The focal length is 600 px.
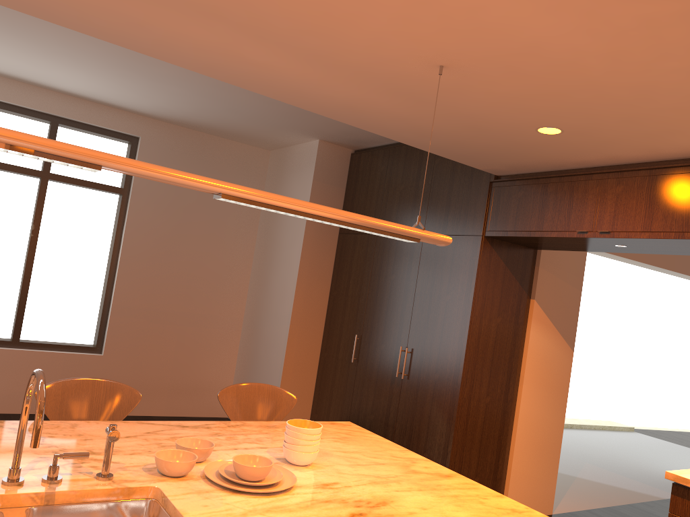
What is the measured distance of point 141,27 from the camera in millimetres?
2626

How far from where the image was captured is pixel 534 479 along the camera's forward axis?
4816 millimetres

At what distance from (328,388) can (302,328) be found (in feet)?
2.04

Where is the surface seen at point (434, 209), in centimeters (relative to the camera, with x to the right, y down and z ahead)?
(74, -40, 489)

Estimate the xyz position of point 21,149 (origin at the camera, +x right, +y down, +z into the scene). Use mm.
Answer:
(-894, -301, 1653)

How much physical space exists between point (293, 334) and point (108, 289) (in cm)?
191

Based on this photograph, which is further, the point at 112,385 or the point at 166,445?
the point at 112,385

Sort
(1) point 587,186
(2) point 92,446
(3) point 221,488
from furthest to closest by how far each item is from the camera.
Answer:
(1) point 587,186, (2) point 92,446, (3) point 221,488

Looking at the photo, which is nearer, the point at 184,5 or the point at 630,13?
the point at 630,13

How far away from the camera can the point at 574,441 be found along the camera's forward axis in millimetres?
8226

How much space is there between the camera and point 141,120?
19.6ft

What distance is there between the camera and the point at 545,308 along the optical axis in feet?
15.7

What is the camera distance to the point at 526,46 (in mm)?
2241

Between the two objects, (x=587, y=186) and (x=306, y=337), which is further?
(x=306, y=337)

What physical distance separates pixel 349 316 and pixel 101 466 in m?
3.83

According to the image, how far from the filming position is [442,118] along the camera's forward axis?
327 cm

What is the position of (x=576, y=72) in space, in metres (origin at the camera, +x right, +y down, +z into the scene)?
(0.93, -0.75, 2.40)

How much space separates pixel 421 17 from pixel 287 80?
1.06m

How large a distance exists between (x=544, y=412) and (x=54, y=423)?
380cm

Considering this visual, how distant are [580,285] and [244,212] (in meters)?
3.53

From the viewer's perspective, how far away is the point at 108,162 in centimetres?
176

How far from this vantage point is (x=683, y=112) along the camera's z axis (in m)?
2.64

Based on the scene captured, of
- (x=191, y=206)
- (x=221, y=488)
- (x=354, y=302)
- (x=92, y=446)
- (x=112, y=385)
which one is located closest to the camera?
(x=221, y=488)
